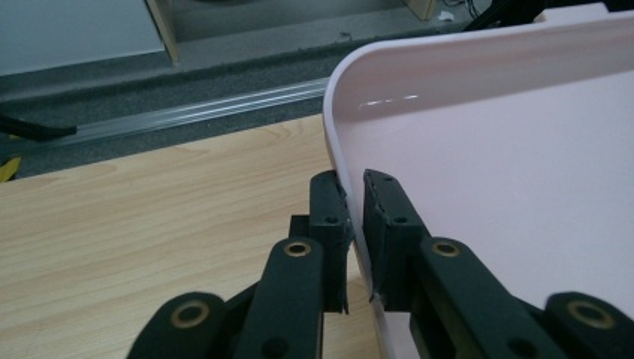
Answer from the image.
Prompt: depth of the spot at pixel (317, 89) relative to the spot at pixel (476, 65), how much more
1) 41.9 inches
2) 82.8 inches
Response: 1

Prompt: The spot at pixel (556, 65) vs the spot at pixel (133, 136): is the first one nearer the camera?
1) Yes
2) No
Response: 1

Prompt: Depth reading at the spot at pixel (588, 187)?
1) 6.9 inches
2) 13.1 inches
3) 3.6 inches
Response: 1

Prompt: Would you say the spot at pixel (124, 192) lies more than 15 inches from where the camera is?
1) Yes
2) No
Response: 2

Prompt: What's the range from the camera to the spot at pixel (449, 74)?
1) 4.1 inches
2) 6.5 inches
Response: 2

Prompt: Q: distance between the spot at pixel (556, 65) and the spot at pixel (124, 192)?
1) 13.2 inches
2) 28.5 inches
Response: 1

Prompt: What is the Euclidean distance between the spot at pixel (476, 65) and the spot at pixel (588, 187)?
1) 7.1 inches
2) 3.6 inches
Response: 2

